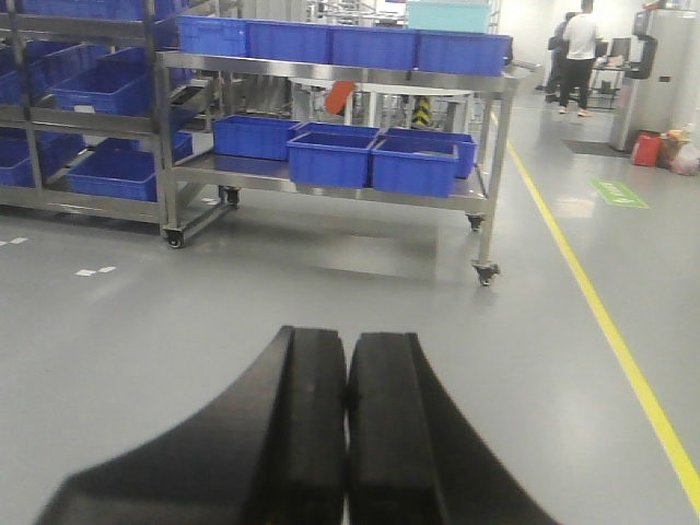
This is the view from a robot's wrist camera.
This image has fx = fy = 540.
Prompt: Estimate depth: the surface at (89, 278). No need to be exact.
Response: 219 centimeters from the camera.

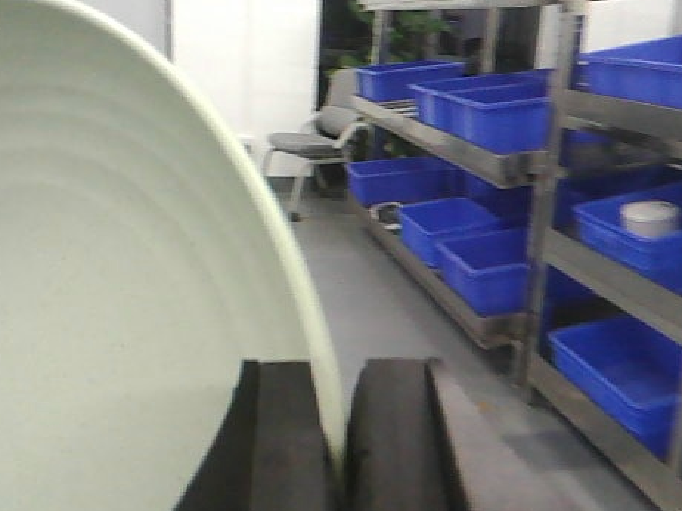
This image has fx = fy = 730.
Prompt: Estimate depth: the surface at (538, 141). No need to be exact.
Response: 224 centimeters from the camera.

